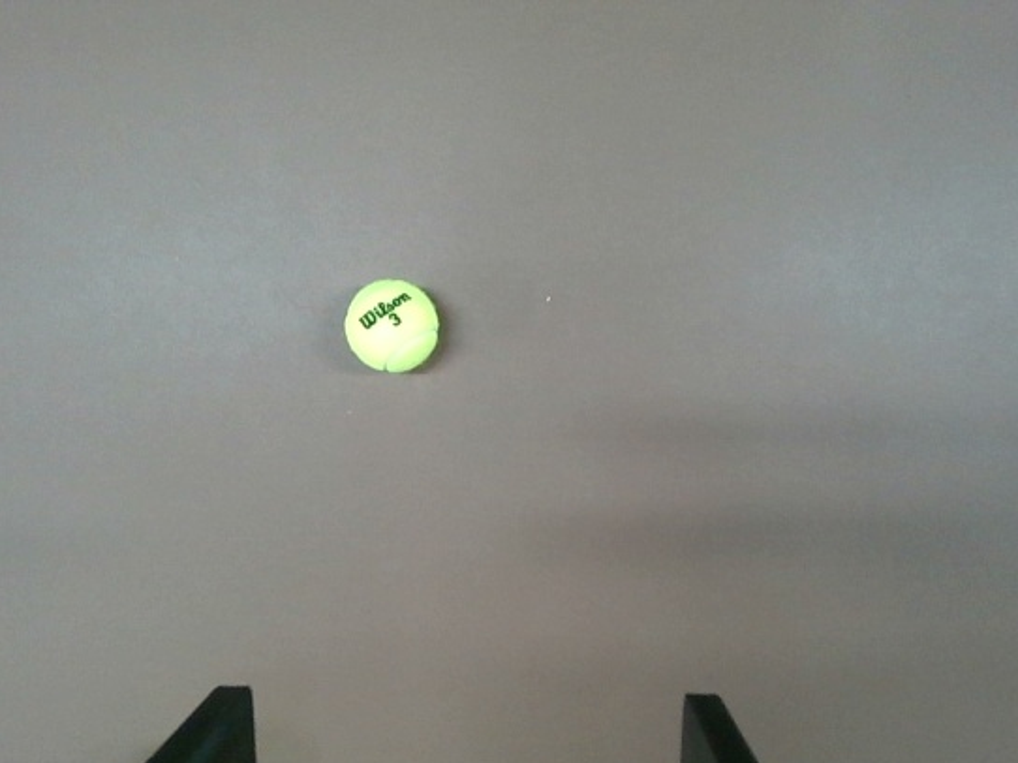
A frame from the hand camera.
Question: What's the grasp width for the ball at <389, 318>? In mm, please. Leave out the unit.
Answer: 67

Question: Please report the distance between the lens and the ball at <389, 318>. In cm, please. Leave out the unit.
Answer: 52.1

